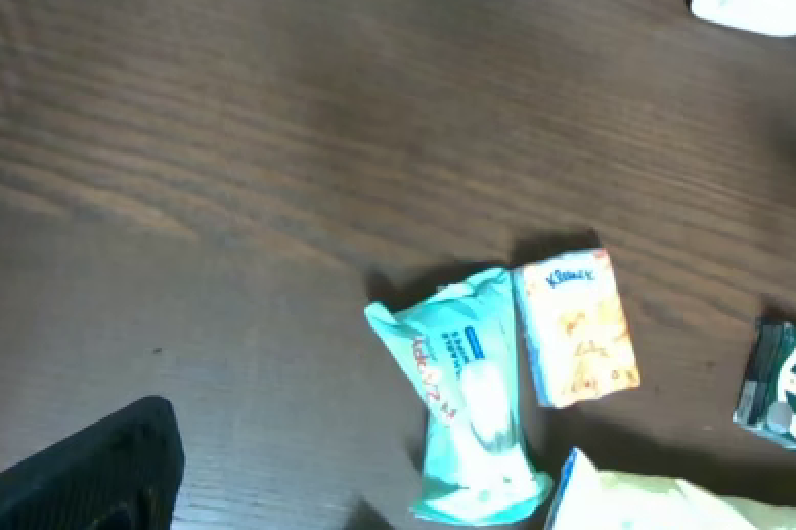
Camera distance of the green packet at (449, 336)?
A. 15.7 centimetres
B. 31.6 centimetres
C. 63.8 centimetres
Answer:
B
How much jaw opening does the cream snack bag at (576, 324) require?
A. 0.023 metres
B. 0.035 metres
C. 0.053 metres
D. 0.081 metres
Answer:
C
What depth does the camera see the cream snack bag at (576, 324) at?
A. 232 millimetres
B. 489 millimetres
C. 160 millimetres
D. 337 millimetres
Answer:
D
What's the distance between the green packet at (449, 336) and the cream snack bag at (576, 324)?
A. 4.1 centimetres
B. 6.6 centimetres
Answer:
B
